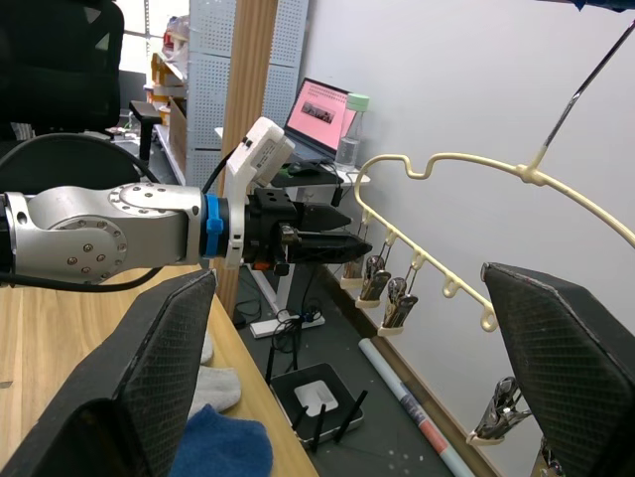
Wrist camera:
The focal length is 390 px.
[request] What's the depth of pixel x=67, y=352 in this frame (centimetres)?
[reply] 46.6 cm
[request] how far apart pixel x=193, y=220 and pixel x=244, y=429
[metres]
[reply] 0.252 m
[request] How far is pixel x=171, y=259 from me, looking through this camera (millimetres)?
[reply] 295 mm
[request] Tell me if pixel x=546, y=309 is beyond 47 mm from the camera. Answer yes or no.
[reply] yes
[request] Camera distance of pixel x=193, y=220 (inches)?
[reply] 11.4 in
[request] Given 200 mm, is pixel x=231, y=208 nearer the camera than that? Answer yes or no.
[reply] no
